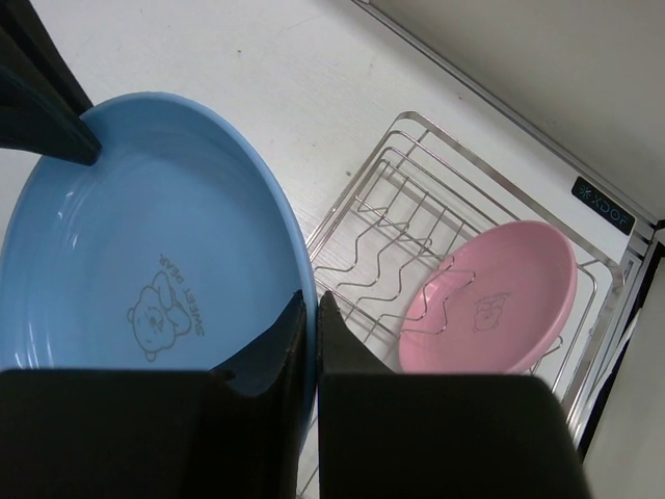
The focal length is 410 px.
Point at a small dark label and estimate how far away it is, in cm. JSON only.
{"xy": [583, 191], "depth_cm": 57.5}
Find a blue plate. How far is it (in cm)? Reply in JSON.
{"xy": [156, 257], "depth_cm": 19.3}
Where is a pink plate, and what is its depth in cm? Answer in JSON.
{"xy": [488, 314], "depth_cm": 39.8}
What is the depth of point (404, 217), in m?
0.509
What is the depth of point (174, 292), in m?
0.188
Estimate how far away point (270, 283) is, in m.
0.165
